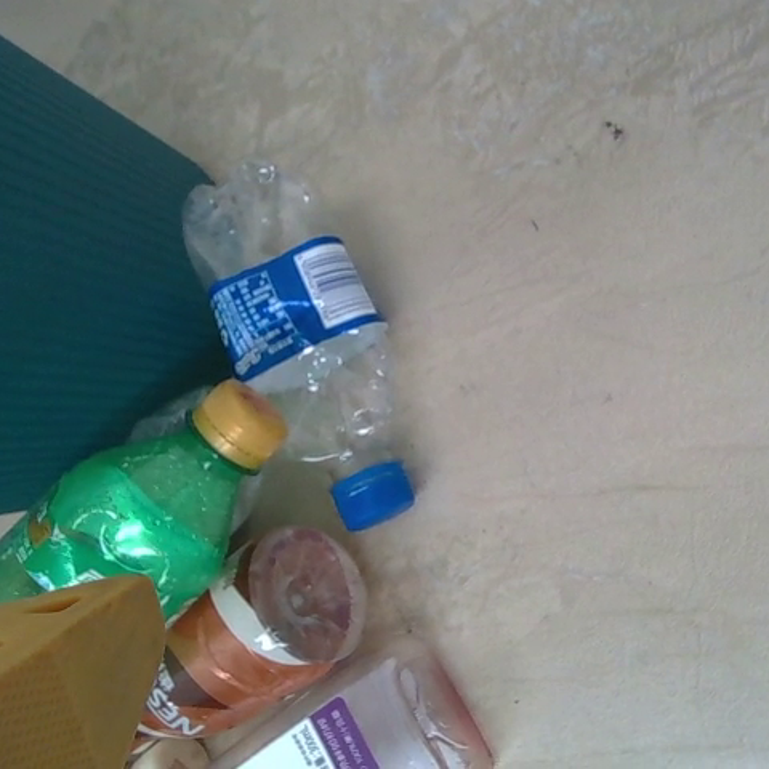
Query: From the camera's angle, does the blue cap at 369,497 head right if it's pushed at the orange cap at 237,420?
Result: no
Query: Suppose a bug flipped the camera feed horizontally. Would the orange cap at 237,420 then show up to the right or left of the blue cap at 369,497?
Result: right
